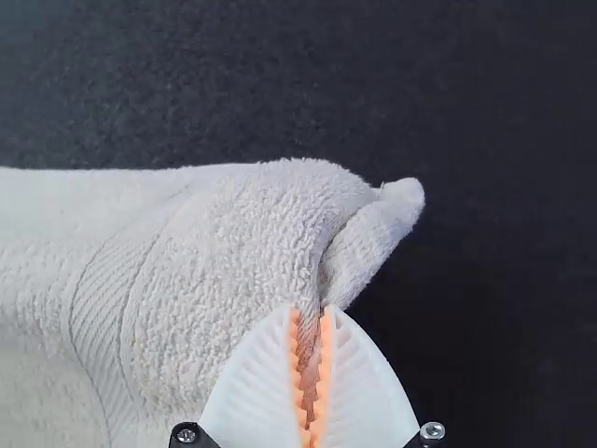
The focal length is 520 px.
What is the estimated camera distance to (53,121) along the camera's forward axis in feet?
0.948

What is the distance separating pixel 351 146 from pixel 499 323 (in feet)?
0.360

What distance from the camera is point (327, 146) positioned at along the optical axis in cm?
24.7

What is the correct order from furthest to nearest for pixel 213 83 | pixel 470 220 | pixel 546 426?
pixel 213 83, pixel 470 220, pixel 546 426

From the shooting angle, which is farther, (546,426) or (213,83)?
(213,83)

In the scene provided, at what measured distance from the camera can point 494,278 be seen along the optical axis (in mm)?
208

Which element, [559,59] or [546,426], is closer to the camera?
[546,426]

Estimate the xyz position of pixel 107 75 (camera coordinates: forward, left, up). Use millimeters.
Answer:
(298, 129, 104)

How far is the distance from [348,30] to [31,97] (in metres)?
0.224

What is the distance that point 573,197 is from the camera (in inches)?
8.56

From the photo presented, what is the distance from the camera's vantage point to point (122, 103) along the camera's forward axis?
284 mm

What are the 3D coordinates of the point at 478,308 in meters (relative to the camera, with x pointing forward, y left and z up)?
(0.204, -0.072, -0.031)

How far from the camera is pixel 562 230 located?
0.212 metres

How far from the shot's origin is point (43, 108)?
29.7 centimetres

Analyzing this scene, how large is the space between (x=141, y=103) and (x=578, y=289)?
0.255m

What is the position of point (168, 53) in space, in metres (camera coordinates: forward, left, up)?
(0.296, 0.086, 0.114)

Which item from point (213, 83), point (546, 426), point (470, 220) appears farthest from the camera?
point (213, 83)

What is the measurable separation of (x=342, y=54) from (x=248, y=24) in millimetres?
68

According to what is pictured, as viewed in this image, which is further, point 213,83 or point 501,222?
point 213,83

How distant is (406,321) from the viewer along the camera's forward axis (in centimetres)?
20.7

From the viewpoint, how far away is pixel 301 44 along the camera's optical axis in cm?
28.0

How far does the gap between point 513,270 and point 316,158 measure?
0.350ft

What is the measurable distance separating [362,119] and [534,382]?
15.1cm
